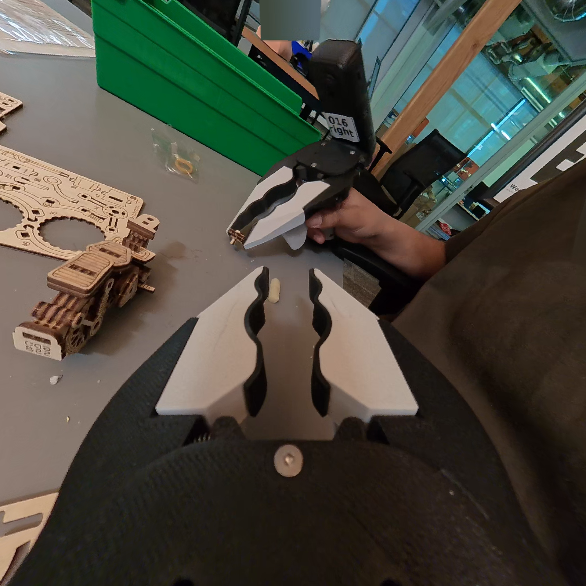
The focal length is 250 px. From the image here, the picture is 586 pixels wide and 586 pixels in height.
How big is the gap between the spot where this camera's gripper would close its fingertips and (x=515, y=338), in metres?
0.188

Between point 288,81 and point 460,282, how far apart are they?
1.594m

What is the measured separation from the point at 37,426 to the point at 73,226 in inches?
5.11

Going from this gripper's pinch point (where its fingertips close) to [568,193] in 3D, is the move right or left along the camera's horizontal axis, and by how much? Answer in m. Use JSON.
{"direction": "right", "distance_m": 0.260}

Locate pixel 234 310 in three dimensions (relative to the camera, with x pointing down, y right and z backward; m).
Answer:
(0.007, -0.023, -0.097)

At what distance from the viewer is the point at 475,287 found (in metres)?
0.253

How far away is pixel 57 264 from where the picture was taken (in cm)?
15.0

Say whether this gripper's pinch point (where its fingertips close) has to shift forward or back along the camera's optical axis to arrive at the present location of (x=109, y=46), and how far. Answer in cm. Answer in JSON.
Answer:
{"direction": "forward", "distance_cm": 12.0}

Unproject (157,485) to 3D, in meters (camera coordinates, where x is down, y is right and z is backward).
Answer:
(0.036, -0.026, -0.047)

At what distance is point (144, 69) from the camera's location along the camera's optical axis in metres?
0.290

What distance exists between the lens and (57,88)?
25.7 centimetres

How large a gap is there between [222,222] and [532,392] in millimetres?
301

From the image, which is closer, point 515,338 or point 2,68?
point 515,338

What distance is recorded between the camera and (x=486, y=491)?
0.162 ft

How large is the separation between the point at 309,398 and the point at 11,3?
590 millimetres

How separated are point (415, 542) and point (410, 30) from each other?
7.031 m

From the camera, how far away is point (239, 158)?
37.8 cm

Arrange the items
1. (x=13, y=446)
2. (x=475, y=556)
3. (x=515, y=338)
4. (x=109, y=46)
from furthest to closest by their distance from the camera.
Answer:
1. (x=109, y=46)
2. (x=515, y=338)
3. (x=13, y=446)
4. (x=475, y=556)

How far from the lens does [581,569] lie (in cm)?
13.1

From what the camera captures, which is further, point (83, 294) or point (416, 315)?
point (416, 315)

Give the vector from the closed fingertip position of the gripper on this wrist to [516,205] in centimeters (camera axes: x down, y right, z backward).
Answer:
(-8.6, 25.8, -13.1)

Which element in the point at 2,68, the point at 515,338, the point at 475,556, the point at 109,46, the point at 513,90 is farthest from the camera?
the point at 513,90

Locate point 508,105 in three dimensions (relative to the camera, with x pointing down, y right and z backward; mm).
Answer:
(-3359, 3851, -4403)

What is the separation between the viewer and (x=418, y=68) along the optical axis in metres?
4.291

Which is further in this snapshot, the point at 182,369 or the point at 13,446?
the point at 13,446

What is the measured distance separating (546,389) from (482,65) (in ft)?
21.795

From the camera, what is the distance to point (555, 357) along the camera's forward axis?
0.556 ft
